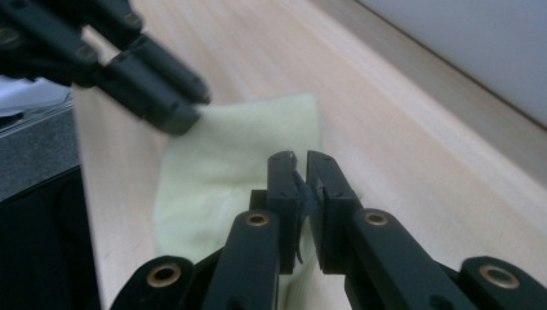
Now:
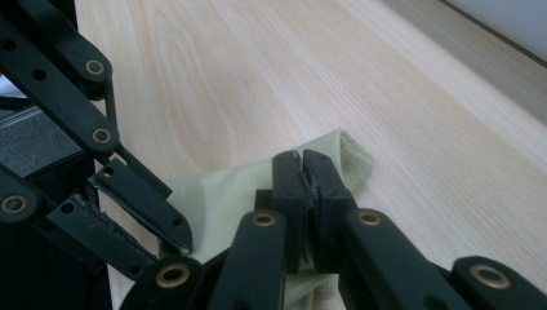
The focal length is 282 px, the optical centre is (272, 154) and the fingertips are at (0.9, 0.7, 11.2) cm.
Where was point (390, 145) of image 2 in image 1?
[361, 166]
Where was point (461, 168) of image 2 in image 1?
[423, 185]
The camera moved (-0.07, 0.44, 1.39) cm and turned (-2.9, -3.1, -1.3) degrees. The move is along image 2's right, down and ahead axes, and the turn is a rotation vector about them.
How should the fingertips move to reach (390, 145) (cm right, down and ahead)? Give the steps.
In image 1: (361, 166)
Lens distortion: small
With the camera's turn undone = (361, 166) rotated by (2.9, 3.1, 1.3) degrees = (378, 154)
Parallax in x = 378 - 390 = -12 px
Pixels from centre = 378 - 272 = 106 px
Depth = (focal length * move right - pixels from centre * move ahead) / parallax = (282 * (-0.07) - 106 * 1.39) / (-12) = (-19.74 - 147.34) / (-12) = -167.08 / (-12) = 13.9 cm
Right of the camera = (x - centre x) * depth / focal length = (390 - 272) * 13.9 / 282 = 5.8 cm
Down from the camera = (y - centre y) * depth / focal length = (145 - 154) * 13.9 / 282 = -0.4 cm
Offset = (right, down, depth) - fingertips = (5.8, -0.4, 13.9) - (0.9, 0.7, 11.2) = (4.9, -1.1, 2.7) cm
If I closed now, would that point be between the fingertips? no
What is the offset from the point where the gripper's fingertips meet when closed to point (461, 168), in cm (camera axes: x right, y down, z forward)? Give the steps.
In image 1: (423, 185)
Lens distortion: small
With the camera's turn undone = (423, 185) rotated by (2.9, 3.1, 1.3) degrees = (442, 175)
Parallax in x = 442 - 461 = -19 px
Pixels from centre = 442 - 272 = 170 px
Depth = (focal length * move right - pixels from centre * move ahead) / parallax = (282 * (-0.07) - 170 * 1.39) / (-19) = (-19.74 - 236.3) / (-19) = -256.04 / (-19) = 13.5 cm
Right of the camera = (x - centre x) * depth / focal length = (461 - 272) * 13.5 / 282 = 9.0 cm
Down from the camera = (y - centre y) * depth / focal length = (168 - 154) * 13.5 / 282 = 0.7 cm
Offset = (right, down, depth) - fingertips = (9.0, 0.7, 13.5) - (0.9, 0.7, 11.2) = (8.1, 0.0, 2.3) cm
If I closed now, would that point be between the fingertips? no
